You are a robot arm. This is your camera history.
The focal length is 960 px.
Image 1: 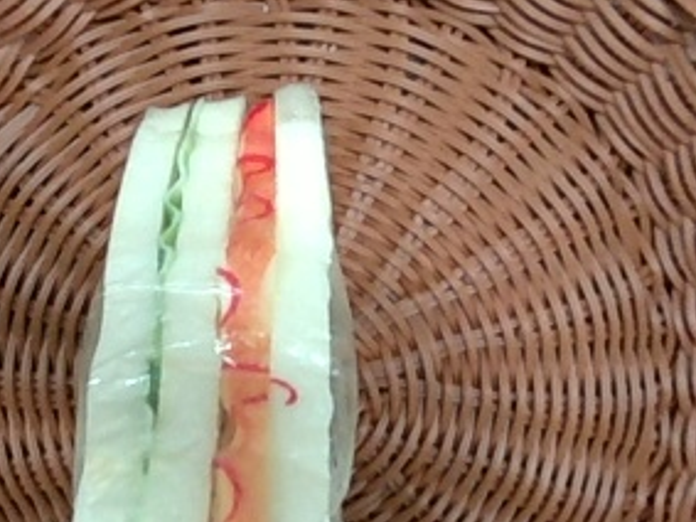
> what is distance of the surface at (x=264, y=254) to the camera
0.196 m
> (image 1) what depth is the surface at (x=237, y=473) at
0.174 m
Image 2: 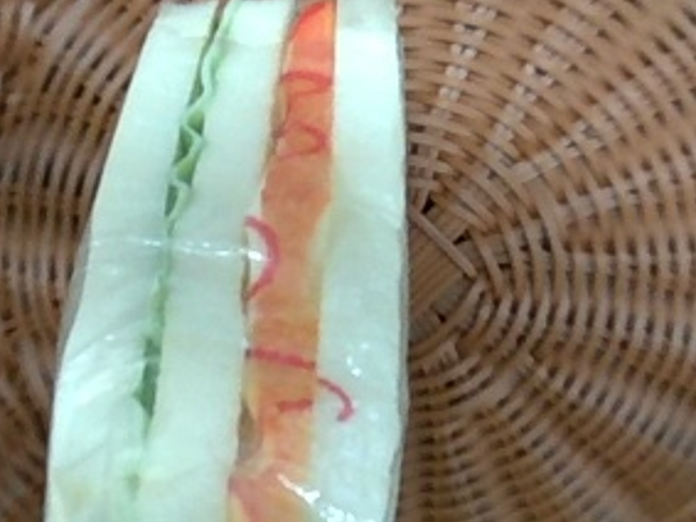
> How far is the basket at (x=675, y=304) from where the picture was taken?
0.244 m
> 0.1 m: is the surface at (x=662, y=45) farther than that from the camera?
Yep
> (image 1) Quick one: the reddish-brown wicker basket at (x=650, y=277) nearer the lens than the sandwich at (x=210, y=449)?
Nope
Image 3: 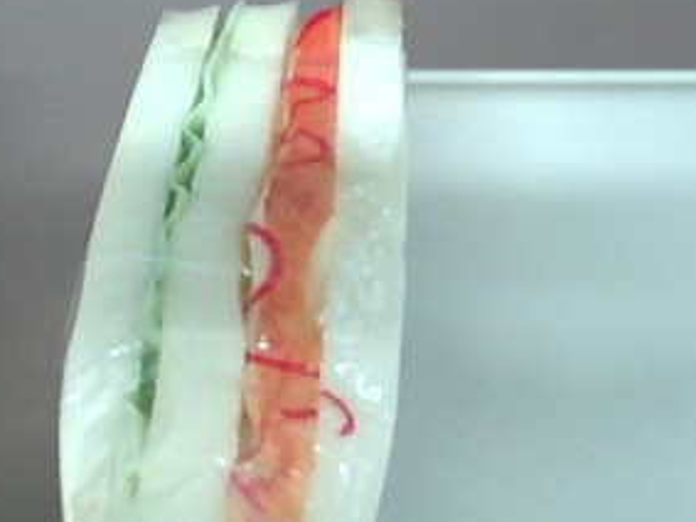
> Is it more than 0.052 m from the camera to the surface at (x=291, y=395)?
Yep
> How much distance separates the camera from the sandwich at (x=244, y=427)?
0.125 m
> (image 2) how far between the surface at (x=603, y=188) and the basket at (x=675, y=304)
0.035 m
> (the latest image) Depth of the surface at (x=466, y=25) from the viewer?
0.279 m
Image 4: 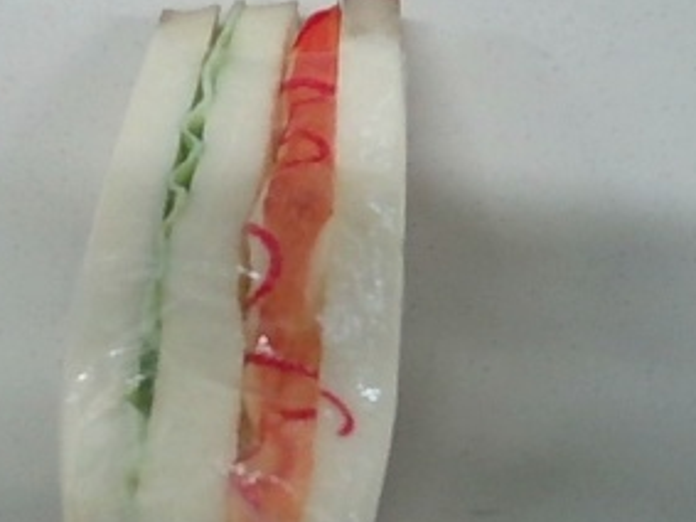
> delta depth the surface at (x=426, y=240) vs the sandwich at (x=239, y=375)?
0.083 m
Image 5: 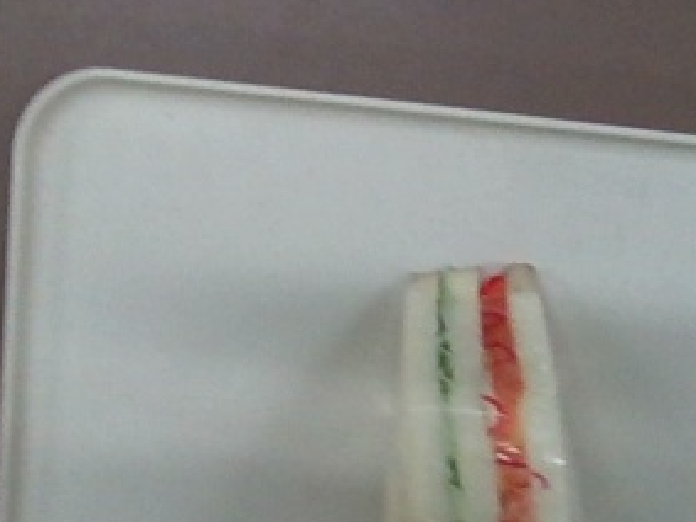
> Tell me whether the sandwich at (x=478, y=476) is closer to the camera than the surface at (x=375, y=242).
Yep
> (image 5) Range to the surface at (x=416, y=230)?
0.359 m
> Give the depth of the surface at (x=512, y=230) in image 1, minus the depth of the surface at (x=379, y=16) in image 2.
0.080 m
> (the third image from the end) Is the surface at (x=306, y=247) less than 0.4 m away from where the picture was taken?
Yep
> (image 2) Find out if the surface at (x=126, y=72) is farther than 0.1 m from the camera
Yep
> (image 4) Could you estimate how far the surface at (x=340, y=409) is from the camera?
0.129 m
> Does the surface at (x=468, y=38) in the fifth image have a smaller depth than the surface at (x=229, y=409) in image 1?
Nope
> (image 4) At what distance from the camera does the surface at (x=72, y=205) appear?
0.208 m
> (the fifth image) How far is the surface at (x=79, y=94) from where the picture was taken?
0.352 m
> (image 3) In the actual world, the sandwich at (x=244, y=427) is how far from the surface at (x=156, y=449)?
0.012 m
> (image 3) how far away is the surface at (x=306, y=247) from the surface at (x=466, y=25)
0.157 m
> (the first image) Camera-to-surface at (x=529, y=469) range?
0.270 m
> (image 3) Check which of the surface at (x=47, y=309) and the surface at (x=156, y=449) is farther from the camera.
The surface at (x=47, y=309)
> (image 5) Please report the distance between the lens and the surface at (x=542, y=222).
0.358 m
